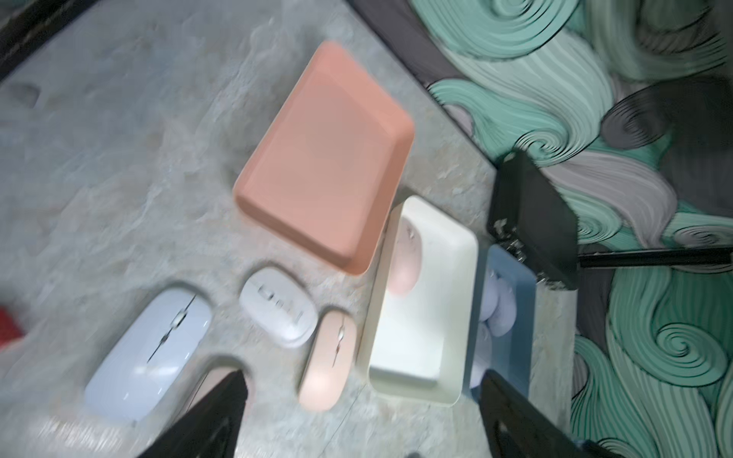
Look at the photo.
Operator: Out of the point at (x=72, y=114) and the point at (x=494, y=331), which one is the farther away?
Robot: point at (x=494, y=331)
Operator: Out of the point at (x=118, y=30) and the point at (x=544, y=129), which one is the farther away?
Robot: point at (x=544, y=129)
Operator: Out of the point at (x=390, y=141) and the point at (x=223, y=240), which one is the farther away?
Robot: point at (x=390, y=141)
Operator: In this picture, how far from the camera is the point at (x=79, y=326)? Measure in millimeters. Number only.
Robot: 225
